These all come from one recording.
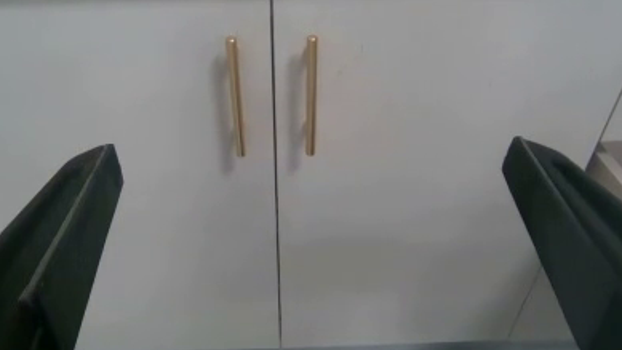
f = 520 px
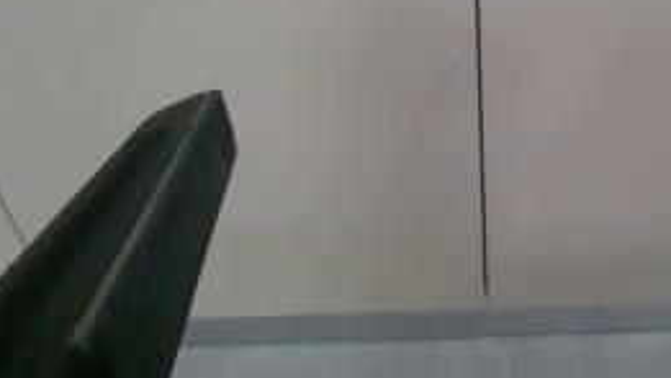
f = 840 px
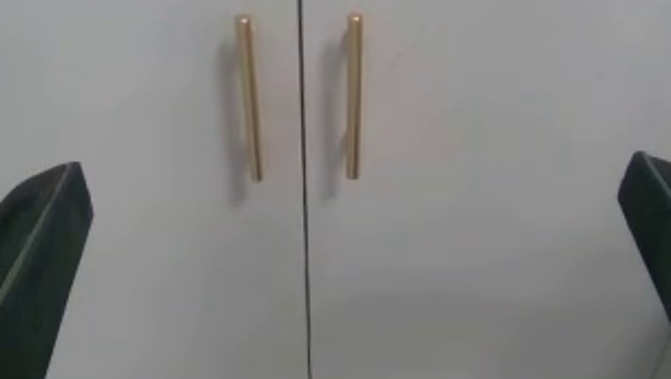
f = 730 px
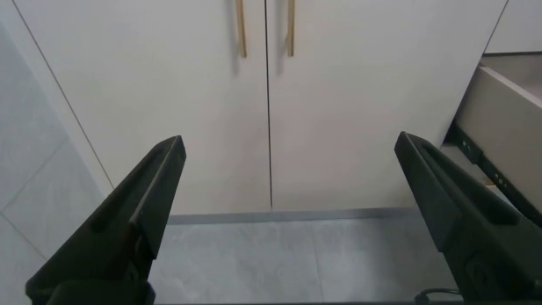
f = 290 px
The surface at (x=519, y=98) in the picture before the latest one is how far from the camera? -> 0.562 m
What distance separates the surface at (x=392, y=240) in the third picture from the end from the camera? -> 0.697 m
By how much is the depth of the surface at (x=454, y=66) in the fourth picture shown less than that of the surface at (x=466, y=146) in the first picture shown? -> 0.107 m
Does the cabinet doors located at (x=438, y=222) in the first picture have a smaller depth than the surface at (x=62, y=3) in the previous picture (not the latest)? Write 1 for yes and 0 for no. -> 0
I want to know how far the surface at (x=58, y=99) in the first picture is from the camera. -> 0.527 m
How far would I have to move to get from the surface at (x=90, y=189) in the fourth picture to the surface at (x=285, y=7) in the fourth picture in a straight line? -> 0.569 m
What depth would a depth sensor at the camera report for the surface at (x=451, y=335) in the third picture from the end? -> 0.856 m
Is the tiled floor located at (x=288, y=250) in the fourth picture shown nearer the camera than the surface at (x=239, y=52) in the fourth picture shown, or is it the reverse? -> the surface at (x=239, y=52) in the fourth picture shown
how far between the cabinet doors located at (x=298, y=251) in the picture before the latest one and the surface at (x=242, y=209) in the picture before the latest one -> 0.071 m
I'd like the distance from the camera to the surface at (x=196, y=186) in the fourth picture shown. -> 0.683 m
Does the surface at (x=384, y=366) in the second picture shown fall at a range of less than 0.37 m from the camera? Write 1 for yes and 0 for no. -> 0
